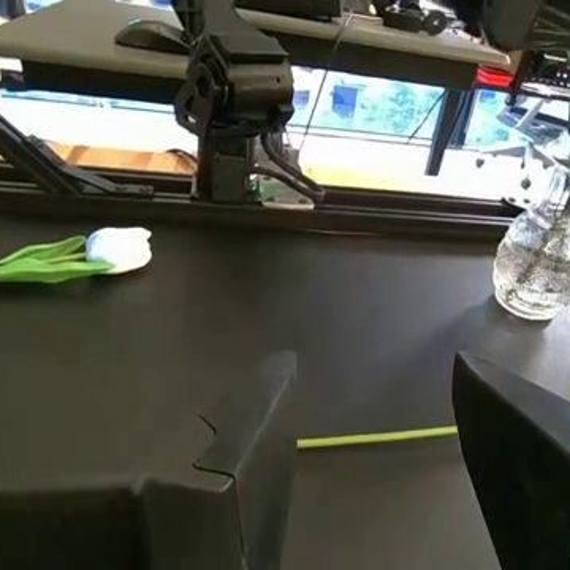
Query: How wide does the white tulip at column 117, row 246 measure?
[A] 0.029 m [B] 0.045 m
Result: B
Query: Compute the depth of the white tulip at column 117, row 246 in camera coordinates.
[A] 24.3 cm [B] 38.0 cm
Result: B
